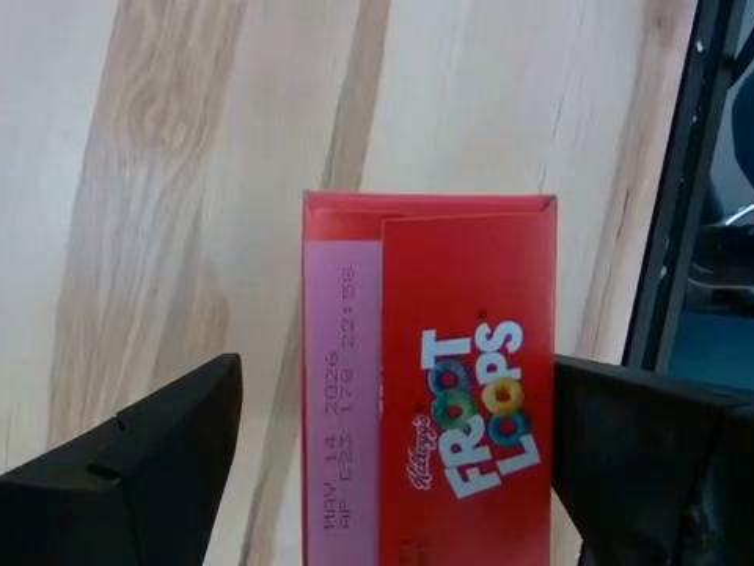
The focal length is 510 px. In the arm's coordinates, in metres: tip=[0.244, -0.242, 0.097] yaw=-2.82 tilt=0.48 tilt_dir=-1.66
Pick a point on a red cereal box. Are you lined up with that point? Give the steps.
Red cereal box: pixel (429, 266)
Where the gripper would land: (375, 377)
Gap right in the image ~ -0.001 m
Gap up in the image ~ 0.020 m
Image right, in the arm's axes = (cos(yaw), sin(yaw)) = (cos(-2.82), sin(-2.82)) = (-0.949, -0.316)
Image up, in the arm's axes = (-sin(yaw), cos(yaw)) = (0.316, -0.949)
Move = gap right * image right + gap up * image up = -0.001 * (-0.949, -0.316) + 0.020 * (0.316, -0.949) = (0.007, -0.019) m
Goal = tip + move = (0.244, -0.242) + (0.007, -0.019) = (0.251, -0.261) m
Distance to move = sqrt(0.007**2 + (-0.019)**2) = 0.02025 m
Lined up (within 0.02 m)? 0.02025 >= 0.02, so no
